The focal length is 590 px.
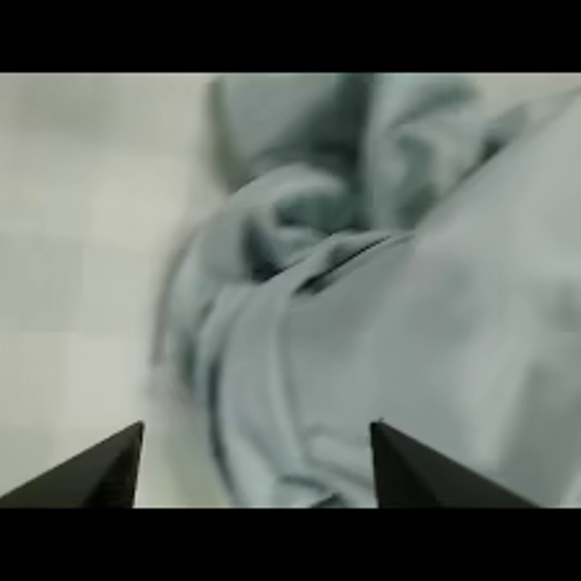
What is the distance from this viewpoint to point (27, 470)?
0.28 meters

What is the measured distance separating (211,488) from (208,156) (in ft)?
0.54

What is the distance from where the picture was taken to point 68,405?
280 millimetres

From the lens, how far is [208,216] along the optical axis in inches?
11.62

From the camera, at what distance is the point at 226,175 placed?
29.8 centimetres

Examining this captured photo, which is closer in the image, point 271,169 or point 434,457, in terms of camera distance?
point 434,457

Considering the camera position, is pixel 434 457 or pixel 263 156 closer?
pixel 434 457

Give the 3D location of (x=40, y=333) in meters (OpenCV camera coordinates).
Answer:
(-0.099, 0.005, 0.277)

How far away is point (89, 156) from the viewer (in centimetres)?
28.3

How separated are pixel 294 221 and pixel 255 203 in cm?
2.3

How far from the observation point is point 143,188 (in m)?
0.29

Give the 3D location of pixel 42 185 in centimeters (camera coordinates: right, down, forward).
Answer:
(-9.8, -6.4, 27.8)

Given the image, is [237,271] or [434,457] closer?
[434,457]

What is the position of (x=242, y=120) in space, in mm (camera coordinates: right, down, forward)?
(-5, -101, 296)

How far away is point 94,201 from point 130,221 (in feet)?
0.06

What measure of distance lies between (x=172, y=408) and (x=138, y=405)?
0.02m

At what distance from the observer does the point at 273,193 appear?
11.46 inches

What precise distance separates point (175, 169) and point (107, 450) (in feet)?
0.55

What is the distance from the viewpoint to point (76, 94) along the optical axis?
11.13 inches

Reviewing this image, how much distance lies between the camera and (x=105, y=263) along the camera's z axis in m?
0.28

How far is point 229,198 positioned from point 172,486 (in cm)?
14.5
